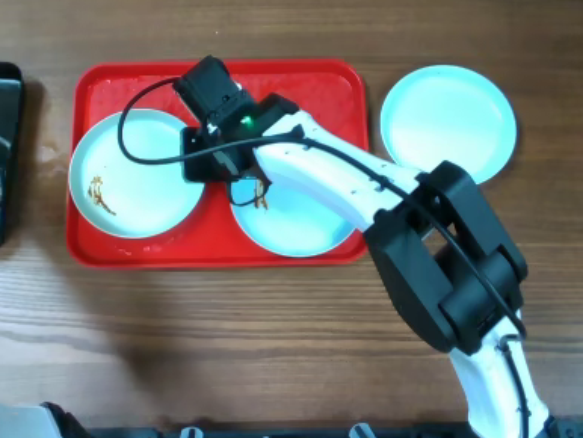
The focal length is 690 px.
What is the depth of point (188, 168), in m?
0.829
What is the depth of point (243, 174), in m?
0.853
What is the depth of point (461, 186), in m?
0.512
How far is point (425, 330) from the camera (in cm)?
54.6
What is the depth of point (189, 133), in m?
0.834
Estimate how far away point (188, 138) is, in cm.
83.3
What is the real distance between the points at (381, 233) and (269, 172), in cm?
18.1
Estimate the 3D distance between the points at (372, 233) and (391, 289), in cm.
6.2
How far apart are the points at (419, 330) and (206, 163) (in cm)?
34.7
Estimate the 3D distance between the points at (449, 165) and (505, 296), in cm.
11.4
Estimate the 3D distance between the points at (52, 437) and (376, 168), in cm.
40.2
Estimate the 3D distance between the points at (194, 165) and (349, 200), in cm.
32.0
